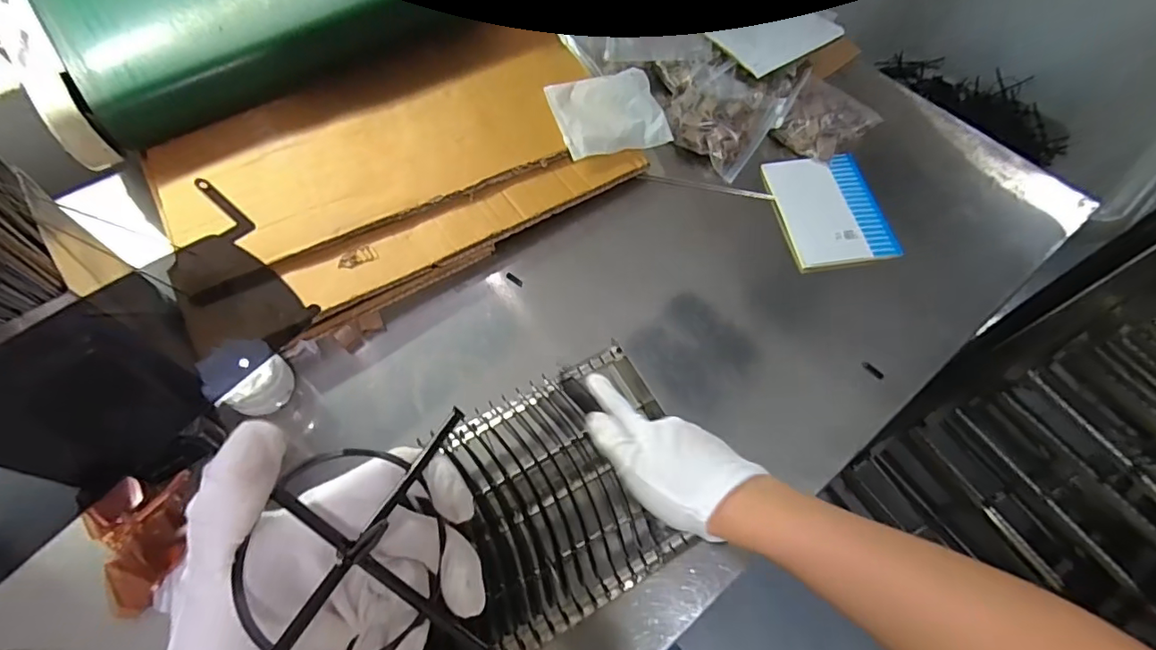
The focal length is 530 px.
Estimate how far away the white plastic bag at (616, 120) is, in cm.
73.0
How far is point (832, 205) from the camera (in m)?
0.672
